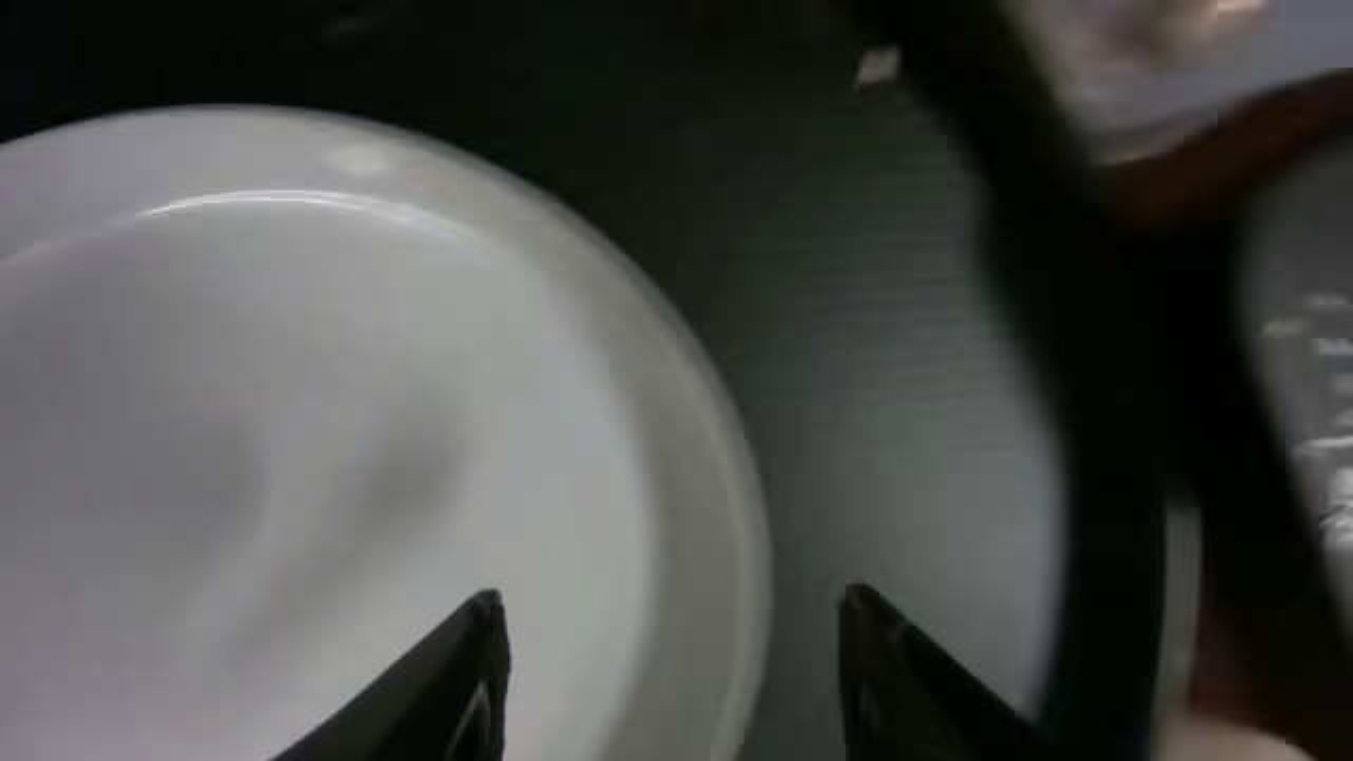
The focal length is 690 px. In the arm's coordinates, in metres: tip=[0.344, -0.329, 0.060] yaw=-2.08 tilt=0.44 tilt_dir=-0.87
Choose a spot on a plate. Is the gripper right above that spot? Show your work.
Plate: at (318, 423)
Spot straight below the gripper: (627, 518)
Offset right in the image ≈ -0.066 m
Offset up in the image ≈ 0.023 m
Image right, in the arm's axes = (cos(yaw), sin(yaw)) = (cos(-2.08), sin(-2.08)) = (-0.487, -0.873)
Image up, in the arm's axes = (-sin(yaw), cos(yaw)) = (0.873, -0.487)
Move = offset right × image right + offset up × image up = -0.066 × (-0.487, -0.873) + 0.023 × (0.873, -0.487) = (0.052, 0.046) m
Goal = tip + move = (0.344, -0.329) + (0.052, 0.046) = (0.396, -0.283) m
Length of the move = √(0.052² + 0.046²) = 0.069 m
Lined up (within 0.02 m)? 0.069 ≥ 0.02, so no
